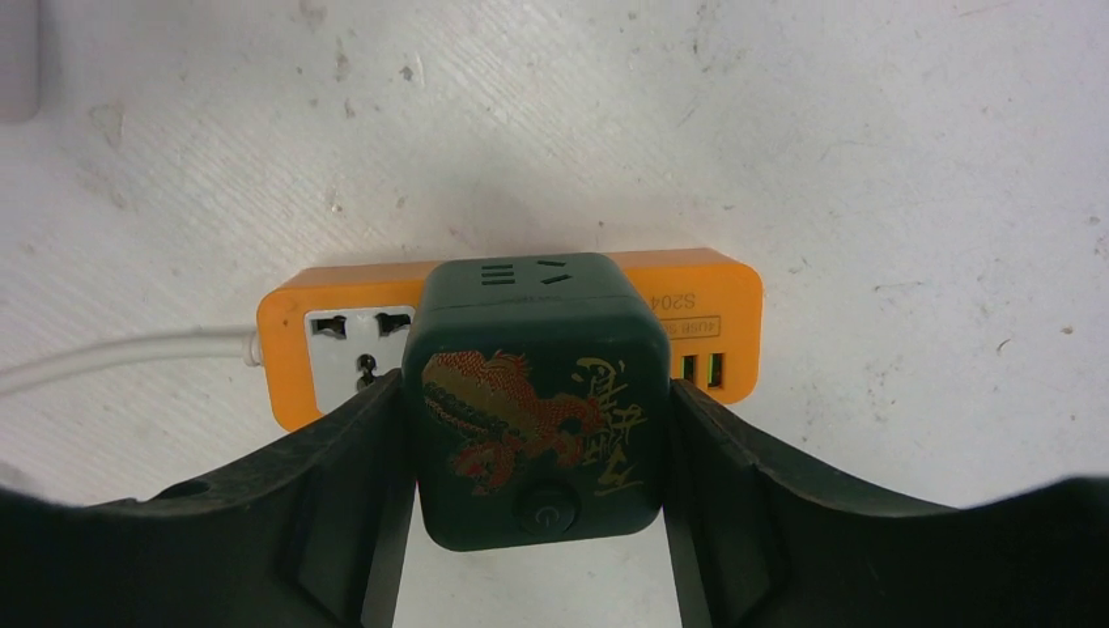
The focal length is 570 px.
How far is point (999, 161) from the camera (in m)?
0.212
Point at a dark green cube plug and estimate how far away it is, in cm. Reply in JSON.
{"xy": [536, 352], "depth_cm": 11.2}
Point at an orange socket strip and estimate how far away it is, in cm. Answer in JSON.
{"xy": [699, 288], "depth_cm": 17.9}
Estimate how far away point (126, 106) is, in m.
0.178
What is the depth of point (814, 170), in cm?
20.6
